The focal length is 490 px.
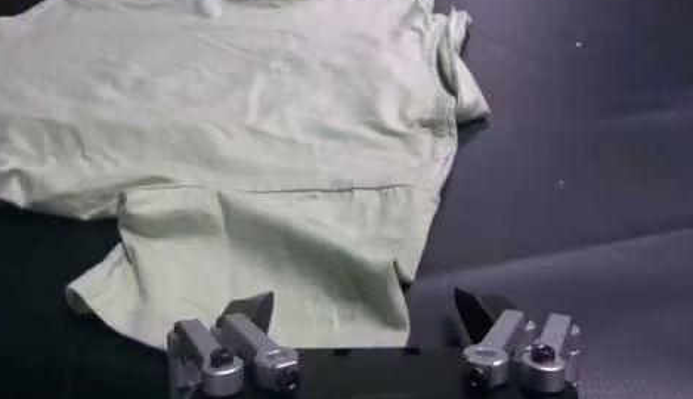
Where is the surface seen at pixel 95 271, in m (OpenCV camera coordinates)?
(-0.134, 0.038, 0.258)

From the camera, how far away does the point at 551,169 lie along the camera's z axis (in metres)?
0.33

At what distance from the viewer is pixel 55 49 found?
52.2 cm

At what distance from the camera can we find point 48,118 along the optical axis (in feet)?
1.24

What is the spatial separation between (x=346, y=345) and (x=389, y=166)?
0.14m

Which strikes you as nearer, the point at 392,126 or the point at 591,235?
the point at 591,235

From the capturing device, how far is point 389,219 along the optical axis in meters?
0.29

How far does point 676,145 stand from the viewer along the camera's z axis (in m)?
0.34

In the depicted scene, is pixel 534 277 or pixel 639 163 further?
pixel 639 163

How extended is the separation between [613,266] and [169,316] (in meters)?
0.23

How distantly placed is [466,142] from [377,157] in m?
0.07

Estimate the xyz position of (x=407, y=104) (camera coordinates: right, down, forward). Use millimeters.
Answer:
(48, -75, 383)

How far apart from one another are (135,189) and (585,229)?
27.3 centimetres

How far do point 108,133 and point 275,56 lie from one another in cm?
17.4

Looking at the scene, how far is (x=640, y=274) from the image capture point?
256 mm

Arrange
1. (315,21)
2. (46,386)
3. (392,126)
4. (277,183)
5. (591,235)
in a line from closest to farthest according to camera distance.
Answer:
(46,386) < (591,235) < (277,183) < (392,126) < (315,21)

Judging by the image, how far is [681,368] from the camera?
21.6cm

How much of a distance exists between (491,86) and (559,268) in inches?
8.00

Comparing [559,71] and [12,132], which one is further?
[559,71]

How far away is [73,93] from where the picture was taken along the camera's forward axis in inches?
16.85

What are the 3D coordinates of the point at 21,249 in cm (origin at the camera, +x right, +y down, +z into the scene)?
(-20.1, 3.0, 29.7)

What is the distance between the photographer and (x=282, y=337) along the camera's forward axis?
0.773 feet

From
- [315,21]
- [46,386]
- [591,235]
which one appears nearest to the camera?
[46,386]
